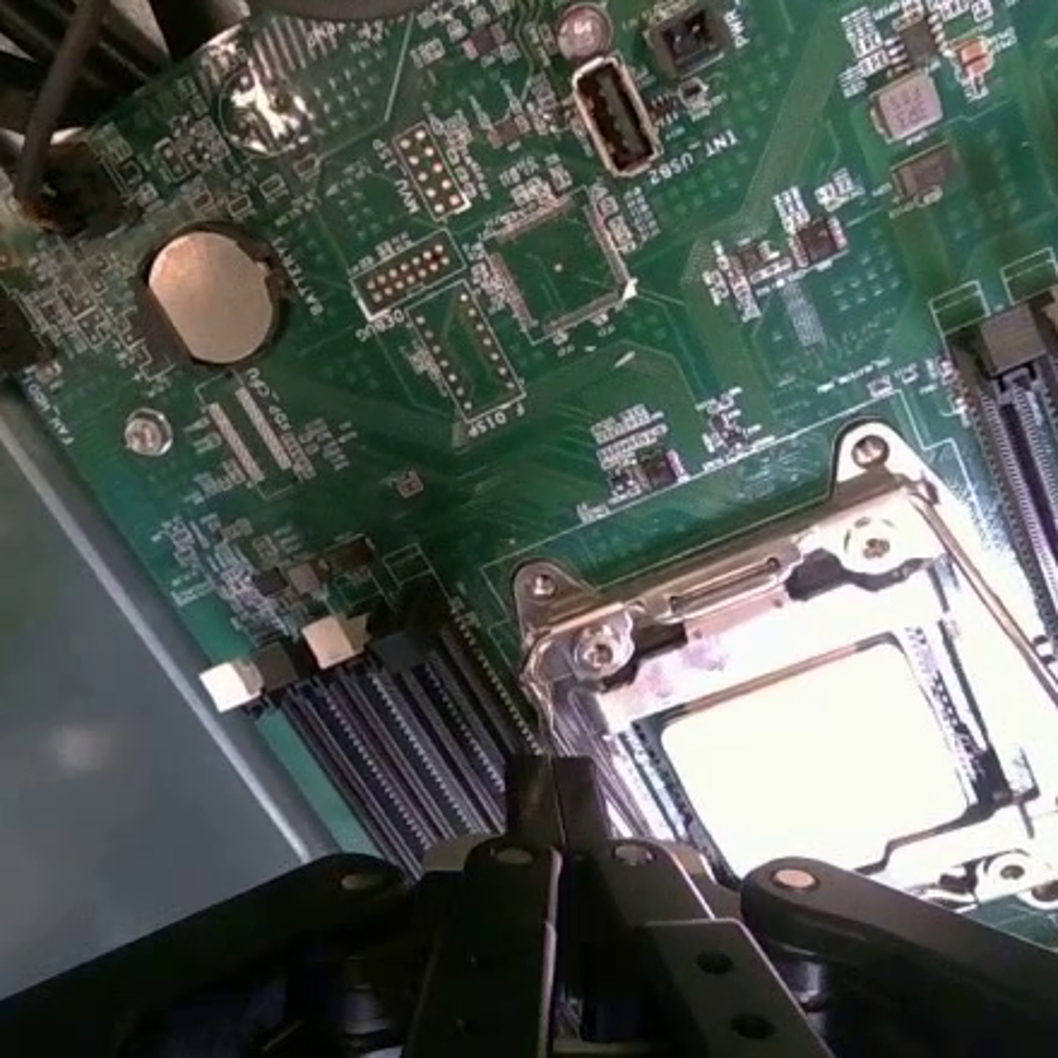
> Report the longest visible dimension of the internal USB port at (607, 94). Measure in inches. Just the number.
0.6
